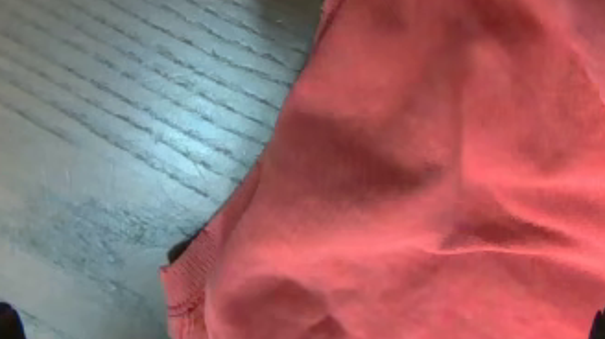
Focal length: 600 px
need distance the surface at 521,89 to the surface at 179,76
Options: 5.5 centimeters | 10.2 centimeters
10.2 centimeters
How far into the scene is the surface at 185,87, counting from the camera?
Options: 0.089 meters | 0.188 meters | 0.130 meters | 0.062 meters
0.188 meters
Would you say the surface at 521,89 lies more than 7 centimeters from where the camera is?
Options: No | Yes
Yes
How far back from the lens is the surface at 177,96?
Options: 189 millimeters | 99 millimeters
189 millimeters
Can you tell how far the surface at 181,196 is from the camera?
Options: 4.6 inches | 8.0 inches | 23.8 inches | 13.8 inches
8.0 inches
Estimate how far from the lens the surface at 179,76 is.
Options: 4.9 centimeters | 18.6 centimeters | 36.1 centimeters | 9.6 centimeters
18.6 centimeters
